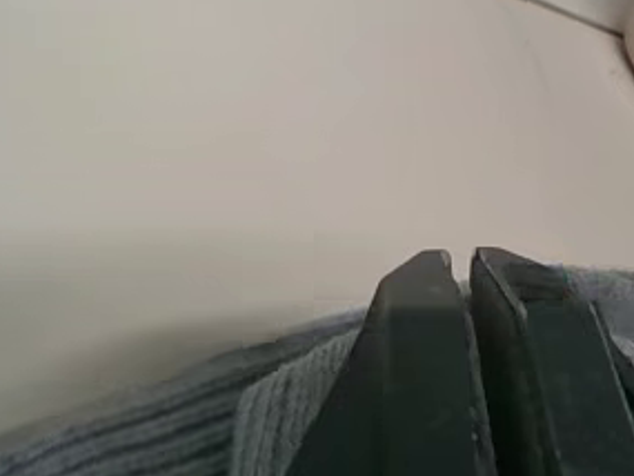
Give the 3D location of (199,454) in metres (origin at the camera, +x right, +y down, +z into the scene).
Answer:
(-0.012, 0.023, 0.094)

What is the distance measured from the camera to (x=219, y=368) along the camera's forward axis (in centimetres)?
10.9

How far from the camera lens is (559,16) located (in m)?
0.293

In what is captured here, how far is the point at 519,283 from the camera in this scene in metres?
0.081

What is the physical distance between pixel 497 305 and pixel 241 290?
64mm

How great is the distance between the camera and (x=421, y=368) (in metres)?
0.068

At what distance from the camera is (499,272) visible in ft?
0.273

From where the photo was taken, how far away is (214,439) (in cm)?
9.8

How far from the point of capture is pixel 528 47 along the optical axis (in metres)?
0.261

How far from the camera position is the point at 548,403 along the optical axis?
0.064 m

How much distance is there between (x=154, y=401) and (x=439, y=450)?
0.048 metres

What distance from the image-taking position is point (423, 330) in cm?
7.3

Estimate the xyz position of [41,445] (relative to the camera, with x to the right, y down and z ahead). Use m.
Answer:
(-0.027, 0.020, 0.090)

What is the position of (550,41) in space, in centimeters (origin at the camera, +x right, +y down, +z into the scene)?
(7.6, -6.4, 27.8)
